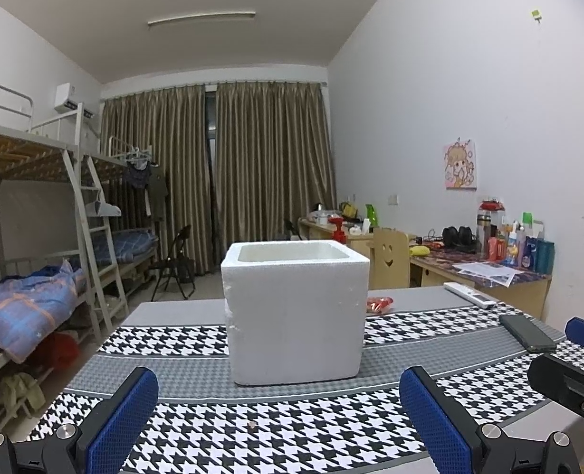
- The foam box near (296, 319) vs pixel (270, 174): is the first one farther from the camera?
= No
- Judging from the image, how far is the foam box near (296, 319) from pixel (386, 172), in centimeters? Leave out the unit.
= 253.9
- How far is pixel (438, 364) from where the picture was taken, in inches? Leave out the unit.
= 14.6
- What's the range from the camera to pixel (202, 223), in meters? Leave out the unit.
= 3.889
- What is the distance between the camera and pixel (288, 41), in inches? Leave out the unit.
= 126.7
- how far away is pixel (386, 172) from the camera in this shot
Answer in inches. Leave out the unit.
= 102.5
